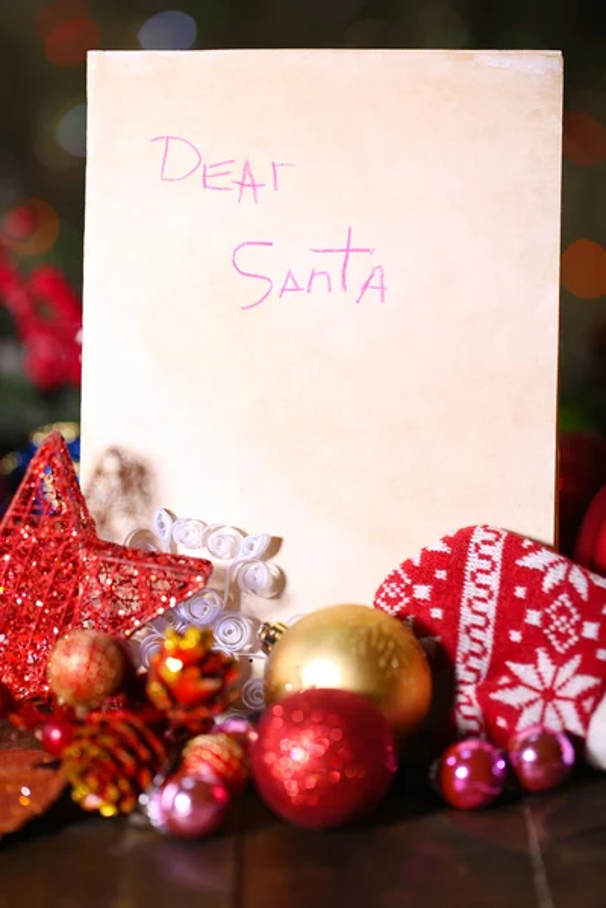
What is the real-world size of the gold glitter bauble near (352, 662) at its longest?
(a) 4.5cm
(b) 6.5cm
b
Would a 3.9cm slot accommodate the quilled paper decoration near (217, 595) widthwise?
(a) Yes
(b) No
b
For my lab report, what is the width of the red glittery bauble near (323, 757)?
(a) 5.0cm
(b) 11.0cm
a
